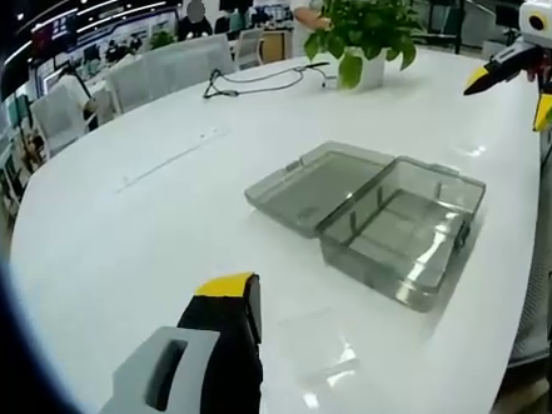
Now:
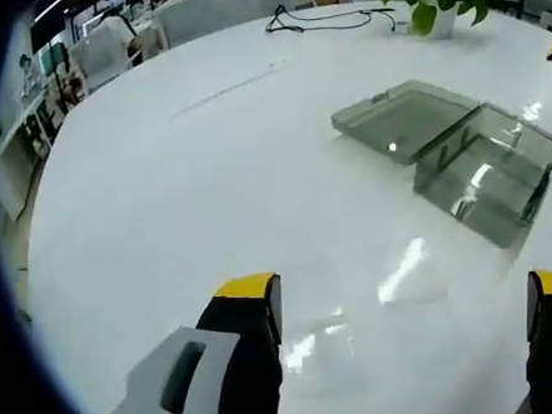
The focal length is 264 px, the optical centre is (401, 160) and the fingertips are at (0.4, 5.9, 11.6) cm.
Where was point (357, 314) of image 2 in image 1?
[275, 387]
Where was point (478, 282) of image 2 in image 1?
[396, 350]
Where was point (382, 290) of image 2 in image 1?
[297, 363]
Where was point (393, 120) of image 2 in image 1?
[306, 189]
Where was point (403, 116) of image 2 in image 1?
[318, 183]
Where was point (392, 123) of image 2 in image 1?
[304, 192]
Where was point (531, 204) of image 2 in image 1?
[452, 260]
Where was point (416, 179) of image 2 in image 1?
[324, 251]
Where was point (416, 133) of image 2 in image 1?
[327, 201]
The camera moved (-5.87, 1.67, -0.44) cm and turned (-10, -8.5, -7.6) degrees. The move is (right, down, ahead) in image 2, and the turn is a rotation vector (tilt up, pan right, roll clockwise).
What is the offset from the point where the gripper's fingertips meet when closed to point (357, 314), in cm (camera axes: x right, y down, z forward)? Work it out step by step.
Match in image 1: (275, 387)
Lens distortion: too large to triangulate
Depth ≈ 16.7 cm
Right of the camera ≈ -3.2 cm
Down from the camera ≈ 11.2 cm
Offset = (right, down, depth) - fingertips = (-3.2, 11.2, 16.7) - (0.4, 5.9, 11.6) = (-3.6, 5.3, 5.1) cm
Would closing now pinch that exact spot? no
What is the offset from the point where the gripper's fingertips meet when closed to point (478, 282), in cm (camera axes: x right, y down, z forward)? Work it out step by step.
Match in image 1: (396, 350)
Lens distortion: too large to triangulate
Depth ≈ 19.5 cm
Right of the camera ≈ 6.4 cm
Down from the camera ≈ 10.0 cm
Offset = (right, down, depth) - fingertips = (6.4, 10.0, 19.5) - (0.4, 5.9, 11.6) = (6.0, 4.1, 7.9) cm
Would closing now pinch that exact spot? no
